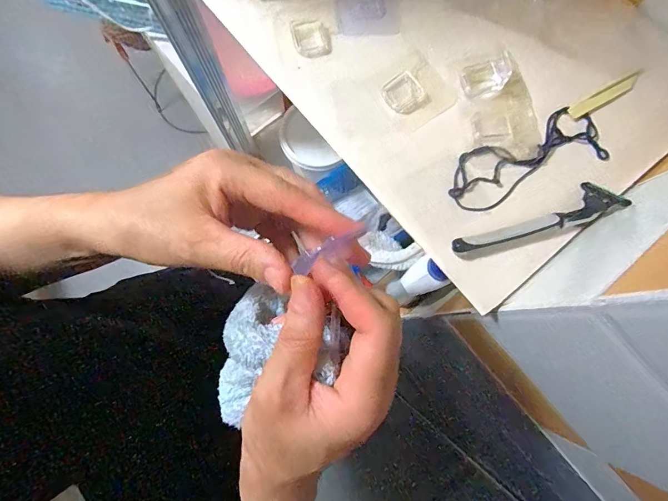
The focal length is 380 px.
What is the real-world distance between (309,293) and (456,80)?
0.233 metres

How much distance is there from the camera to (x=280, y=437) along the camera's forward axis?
0.193 m

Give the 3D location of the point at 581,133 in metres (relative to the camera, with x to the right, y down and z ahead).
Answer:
(0.200, -0.095, 0.308)

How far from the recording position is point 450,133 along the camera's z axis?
30.9 centimetres

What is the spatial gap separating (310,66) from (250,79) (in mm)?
375

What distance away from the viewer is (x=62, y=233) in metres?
0.239

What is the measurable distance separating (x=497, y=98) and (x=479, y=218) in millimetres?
102

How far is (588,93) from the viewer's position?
1.028 feet

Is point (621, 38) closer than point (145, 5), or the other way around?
point (621, 38)

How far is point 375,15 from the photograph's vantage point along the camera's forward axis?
1.081 feet

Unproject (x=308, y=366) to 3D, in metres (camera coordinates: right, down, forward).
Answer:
(-0.013, 0.060, 0.195)

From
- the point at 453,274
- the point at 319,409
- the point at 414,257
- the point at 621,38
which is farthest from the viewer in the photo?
the point at 414,257

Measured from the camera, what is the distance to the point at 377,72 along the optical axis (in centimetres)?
31.8

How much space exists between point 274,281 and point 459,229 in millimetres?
163

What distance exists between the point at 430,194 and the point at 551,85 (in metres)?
0.139

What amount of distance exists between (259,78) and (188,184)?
502mm

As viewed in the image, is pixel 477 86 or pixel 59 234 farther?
pixel 477 86

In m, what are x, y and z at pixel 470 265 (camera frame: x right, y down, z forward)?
(0.103, 0.011, 0.287)

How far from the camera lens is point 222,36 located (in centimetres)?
59.4

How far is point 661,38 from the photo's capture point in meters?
0.317

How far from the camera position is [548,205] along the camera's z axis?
0.296 meters

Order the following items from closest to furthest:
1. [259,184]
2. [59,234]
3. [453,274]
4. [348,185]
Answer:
[259,184] < [59,234] < [453,274] < [348,185]
